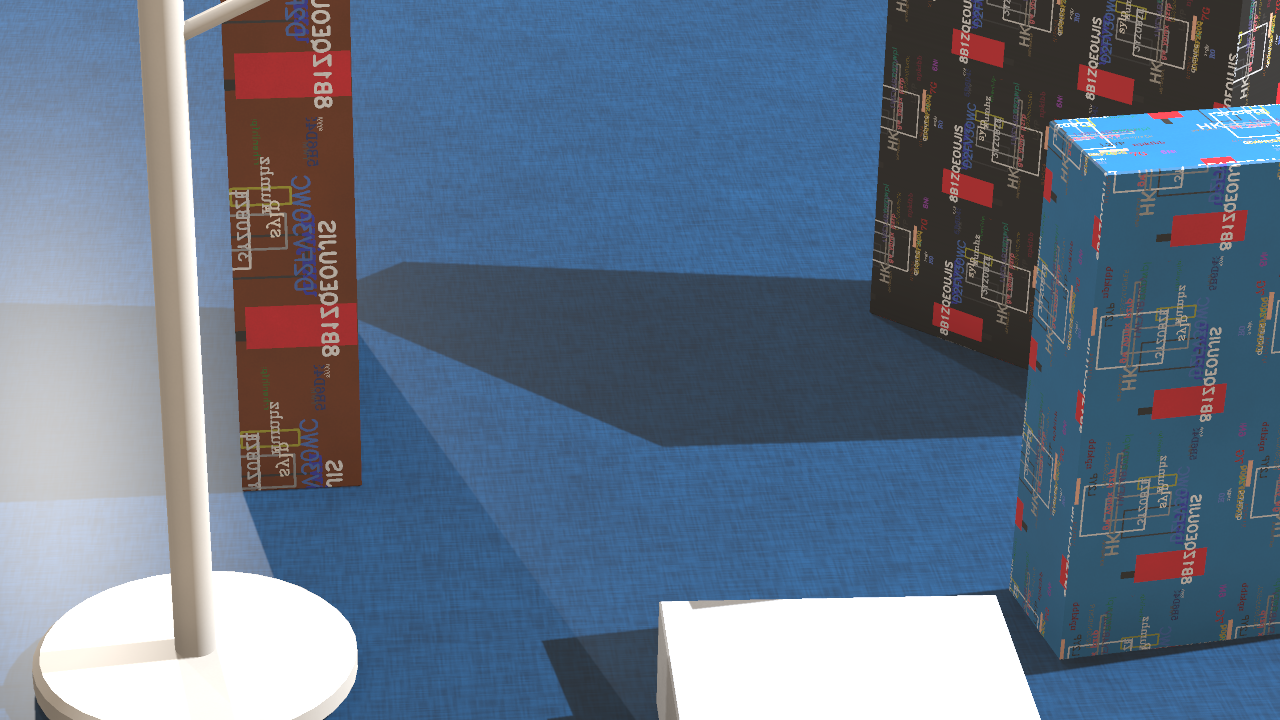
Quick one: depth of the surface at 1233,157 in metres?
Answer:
about 1.11 m
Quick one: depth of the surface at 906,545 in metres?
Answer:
about 1.27 m
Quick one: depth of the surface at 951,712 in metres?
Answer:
about 1.06 m
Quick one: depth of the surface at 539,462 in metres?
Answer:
about 1.33 m
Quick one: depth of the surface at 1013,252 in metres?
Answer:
about 1.42 m
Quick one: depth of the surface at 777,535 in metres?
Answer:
about 1.27 m
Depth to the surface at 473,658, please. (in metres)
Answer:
about 1.18 m
